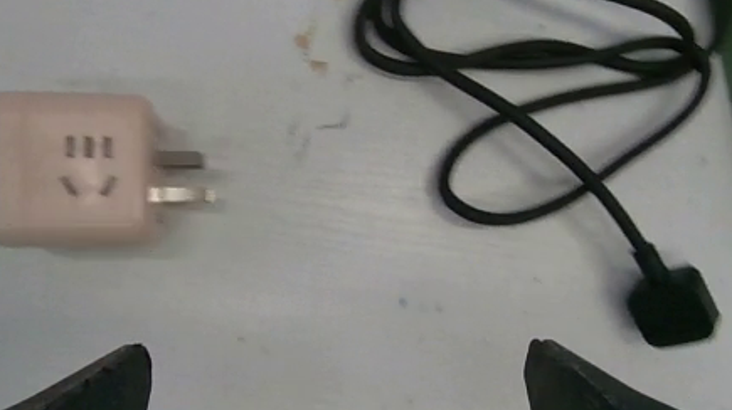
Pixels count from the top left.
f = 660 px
Query: From the wrist camera's view, on which side of the gripper, right or left, could another object sit while sharing the pink cube adapter's side?
Result: left
Query: If this photo were mirrored horizontally, on which side of the pink cube adapter would the gripper appear, left or right?
Result: left
